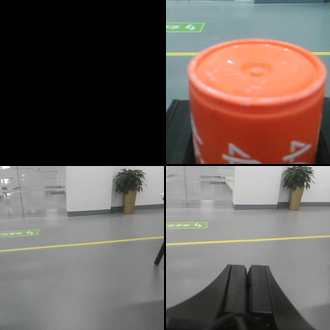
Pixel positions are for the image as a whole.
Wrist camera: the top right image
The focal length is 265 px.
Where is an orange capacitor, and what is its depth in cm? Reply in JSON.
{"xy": [256, 101], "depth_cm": 7.1}
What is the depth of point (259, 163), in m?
0.077
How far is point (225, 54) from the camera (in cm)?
8.9
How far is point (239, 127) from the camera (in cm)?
7.2
